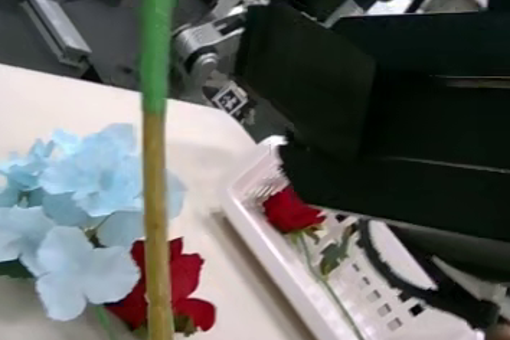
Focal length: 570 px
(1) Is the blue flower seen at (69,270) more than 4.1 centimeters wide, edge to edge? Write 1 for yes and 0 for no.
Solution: 1
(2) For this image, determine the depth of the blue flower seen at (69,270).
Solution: Estimated at 13.4 inches.
